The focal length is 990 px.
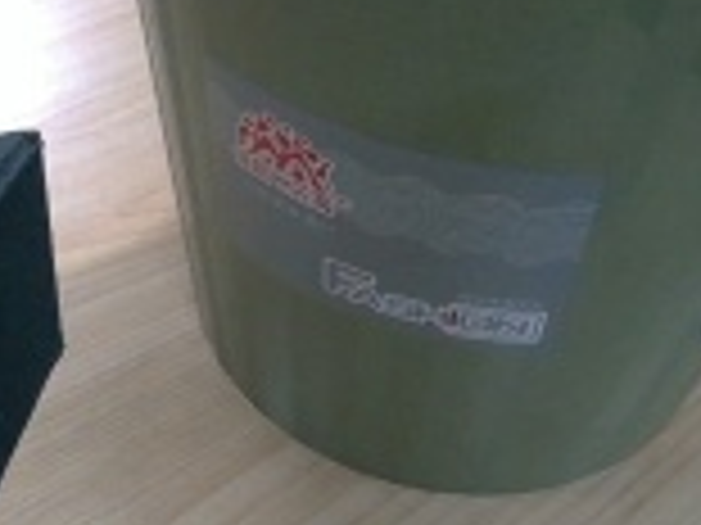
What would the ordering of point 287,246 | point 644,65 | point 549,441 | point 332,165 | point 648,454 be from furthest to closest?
point 648,454, point 549,441, point 287,246, point 332,165, point 644,65

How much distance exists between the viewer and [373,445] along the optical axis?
0.256m

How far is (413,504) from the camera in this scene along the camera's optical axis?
0.867 feet

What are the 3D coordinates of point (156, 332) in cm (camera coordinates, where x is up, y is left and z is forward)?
(-2.1, 5.9, 29.6)

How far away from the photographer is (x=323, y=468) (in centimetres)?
26.9

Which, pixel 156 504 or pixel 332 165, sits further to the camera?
pixel 156 504

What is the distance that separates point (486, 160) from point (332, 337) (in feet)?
0.242

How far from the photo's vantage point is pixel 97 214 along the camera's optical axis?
32.7 centimetres

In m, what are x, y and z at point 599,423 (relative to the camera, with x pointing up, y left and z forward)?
(-0.040, -0.061, 0.246)

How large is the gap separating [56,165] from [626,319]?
0.706 ft

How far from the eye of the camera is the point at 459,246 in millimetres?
184

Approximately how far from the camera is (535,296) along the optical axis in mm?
194

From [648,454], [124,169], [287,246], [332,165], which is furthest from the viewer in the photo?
[124,169]

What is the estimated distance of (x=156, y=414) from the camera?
277mm

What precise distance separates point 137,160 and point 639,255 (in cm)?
20.9

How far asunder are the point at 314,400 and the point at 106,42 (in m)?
0.207

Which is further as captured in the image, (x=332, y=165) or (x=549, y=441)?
(x=549, y=441)

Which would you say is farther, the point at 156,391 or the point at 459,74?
the point at 156,391

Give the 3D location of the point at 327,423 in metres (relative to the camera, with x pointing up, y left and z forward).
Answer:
(-0.041, 0.006, 0.257)

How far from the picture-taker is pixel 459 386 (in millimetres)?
224

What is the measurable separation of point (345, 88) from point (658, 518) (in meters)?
0.165

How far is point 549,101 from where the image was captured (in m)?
0.153

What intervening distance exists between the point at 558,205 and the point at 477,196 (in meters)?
0.014
